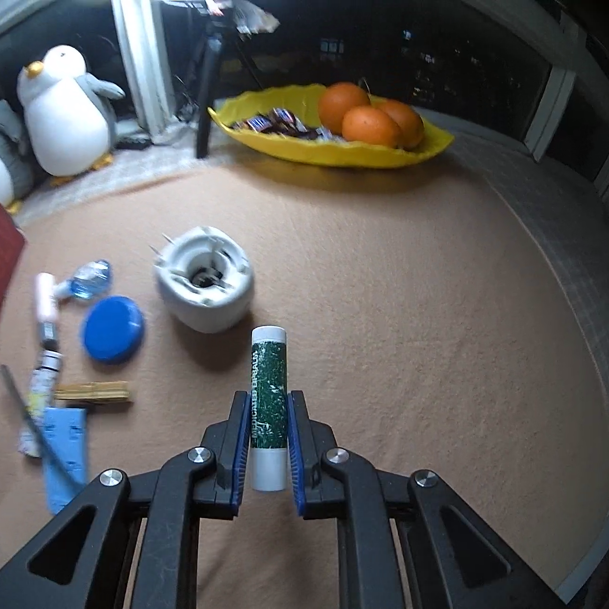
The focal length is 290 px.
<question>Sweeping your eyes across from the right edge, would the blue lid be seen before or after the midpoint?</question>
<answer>after</answer>
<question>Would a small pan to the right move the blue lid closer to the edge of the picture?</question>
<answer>yes</answer>
